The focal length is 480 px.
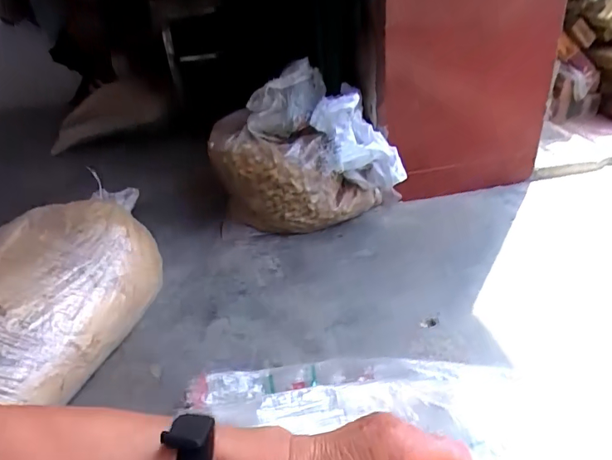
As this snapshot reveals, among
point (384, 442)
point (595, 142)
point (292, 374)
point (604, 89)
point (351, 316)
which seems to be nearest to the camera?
point (384, 442)

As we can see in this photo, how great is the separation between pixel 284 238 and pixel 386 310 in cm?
40.3

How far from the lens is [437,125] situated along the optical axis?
1.410 metres

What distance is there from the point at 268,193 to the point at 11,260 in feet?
2.047

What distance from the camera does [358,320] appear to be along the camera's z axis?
1.036 m

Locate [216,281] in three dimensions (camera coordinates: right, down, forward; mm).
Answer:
(-211, 123, 1125)

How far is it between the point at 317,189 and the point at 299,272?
25.7 centimetres

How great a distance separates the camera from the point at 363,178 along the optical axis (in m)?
1.310

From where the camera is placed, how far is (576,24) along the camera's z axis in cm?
189.1

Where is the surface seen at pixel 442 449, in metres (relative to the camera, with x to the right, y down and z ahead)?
(0.080, 0.129, 0.279)

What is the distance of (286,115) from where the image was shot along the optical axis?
1.356 m

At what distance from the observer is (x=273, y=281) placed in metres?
1.194

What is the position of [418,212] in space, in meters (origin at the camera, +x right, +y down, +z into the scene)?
(0.316, -0.050, 1.337)

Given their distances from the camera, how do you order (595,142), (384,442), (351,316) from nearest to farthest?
1. (384,442)
2. (351,316)
3. (595,142)

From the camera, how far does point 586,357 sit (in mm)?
1121

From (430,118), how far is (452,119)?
0.272 ft

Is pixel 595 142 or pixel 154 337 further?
pixel 595 142

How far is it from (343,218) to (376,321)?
420 millimetres

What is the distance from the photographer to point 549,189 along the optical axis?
1.519 m

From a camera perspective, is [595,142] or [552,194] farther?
[595,142]

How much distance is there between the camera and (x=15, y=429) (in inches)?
10.30

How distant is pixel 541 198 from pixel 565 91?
0.790 m

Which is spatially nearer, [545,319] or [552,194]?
[545,319]
